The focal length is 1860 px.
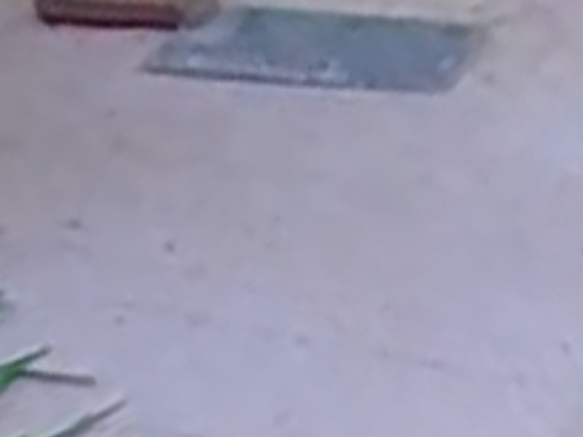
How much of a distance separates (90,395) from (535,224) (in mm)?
221

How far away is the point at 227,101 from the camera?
1006 millimetres

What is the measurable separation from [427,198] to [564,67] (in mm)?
161

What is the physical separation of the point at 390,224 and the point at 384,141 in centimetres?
9.3

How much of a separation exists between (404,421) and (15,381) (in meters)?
0.165

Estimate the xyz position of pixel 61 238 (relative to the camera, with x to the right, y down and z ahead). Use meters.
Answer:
(-0.108, 0.009, 0.876)

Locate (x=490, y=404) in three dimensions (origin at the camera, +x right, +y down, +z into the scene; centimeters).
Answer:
(7.6, 7.1, 70.9)

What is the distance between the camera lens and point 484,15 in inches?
42.33

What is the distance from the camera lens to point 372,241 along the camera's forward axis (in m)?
0.837

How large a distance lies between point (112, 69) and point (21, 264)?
239 millimetres

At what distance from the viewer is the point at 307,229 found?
2.798 feet

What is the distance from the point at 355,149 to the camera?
93.1 centimetres

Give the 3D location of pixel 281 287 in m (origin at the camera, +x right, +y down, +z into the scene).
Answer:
(-0.004, 0.030, 0.804)

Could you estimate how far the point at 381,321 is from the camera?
2.532 ft

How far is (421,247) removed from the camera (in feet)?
2.736

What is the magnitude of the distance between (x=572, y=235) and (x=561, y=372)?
112 mm

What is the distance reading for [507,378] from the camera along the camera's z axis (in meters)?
0.726

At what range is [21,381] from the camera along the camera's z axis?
0.758m
